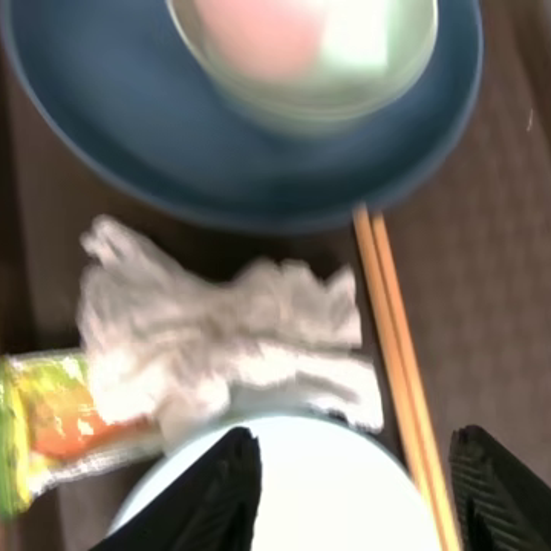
Input: Would the gripper still be short of the snack wrapper at pixel x=52, y=444 after advancing 1 inch in the direction it points?
Output: Yes.
Input: Relative to the gripper, how far over to the left or right is the snack wrapper at pixel x=52, y=444? Tell me briefly.
Output: I'd say 4.5 inches left.
